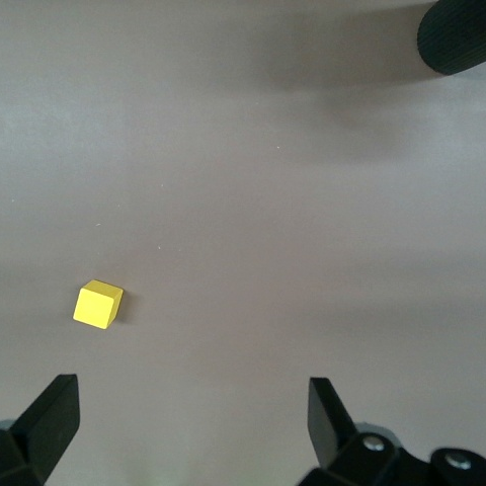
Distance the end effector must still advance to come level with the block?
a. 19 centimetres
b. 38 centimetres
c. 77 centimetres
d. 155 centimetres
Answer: b. 38 centimetres
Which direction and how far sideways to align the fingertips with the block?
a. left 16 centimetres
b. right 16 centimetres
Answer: a. left 16 centimetres
